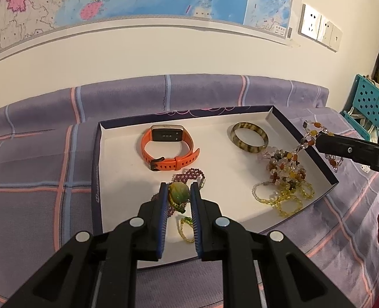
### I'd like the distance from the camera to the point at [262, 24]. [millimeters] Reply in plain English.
The point at [262, 24] appears at a camera distance of 274 millimeters.

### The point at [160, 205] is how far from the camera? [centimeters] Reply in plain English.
From the lens, the point at [160, 205] is about 9.4 centimeters away.

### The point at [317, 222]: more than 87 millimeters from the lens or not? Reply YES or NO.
YES

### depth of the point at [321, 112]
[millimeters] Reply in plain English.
The point at [321, 112] appears at a camera distance of 379 millimeters.

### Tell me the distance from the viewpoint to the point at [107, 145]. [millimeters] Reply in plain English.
The point at [107, 145] is at a depth of 220 millimeters.

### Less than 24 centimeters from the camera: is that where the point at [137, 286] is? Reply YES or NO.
YES

